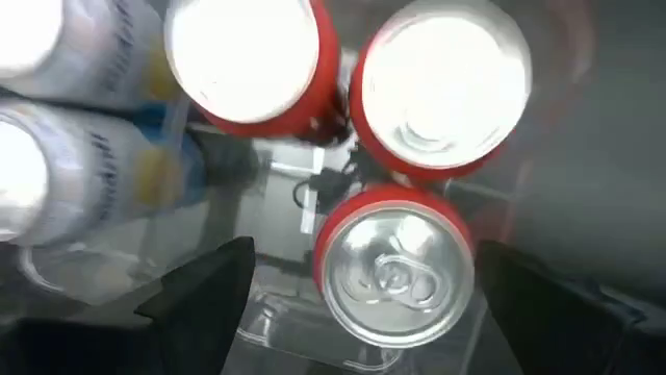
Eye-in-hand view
Horizontally, the red can near (x=255, y=47) is offset from the gripper to the left.
Relative to where the jaws point in the wrist view, the red can near (x=255, y=47) is 6.1 centimetres up.
The red can near (x=255, y=47) lies ahead of the gripper tips, along the gripper axis, by 3.6 centimetres.
